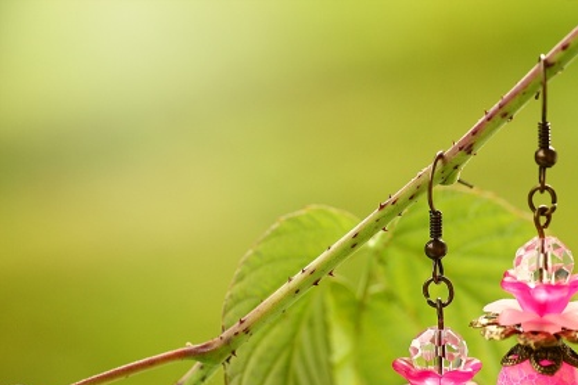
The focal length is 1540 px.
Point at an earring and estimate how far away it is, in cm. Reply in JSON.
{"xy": [541, 317], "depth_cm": 21.2}
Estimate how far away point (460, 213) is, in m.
0.27
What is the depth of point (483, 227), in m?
0.27
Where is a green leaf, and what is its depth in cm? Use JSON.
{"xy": [287, 377], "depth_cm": 25.6}
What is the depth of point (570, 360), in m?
0.21
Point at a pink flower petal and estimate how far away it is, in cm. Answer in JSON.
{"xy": [545, 292], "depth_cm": 21.1}
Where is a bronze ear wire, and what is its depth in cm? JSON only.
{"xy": [544, 164], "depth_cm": 21.6}
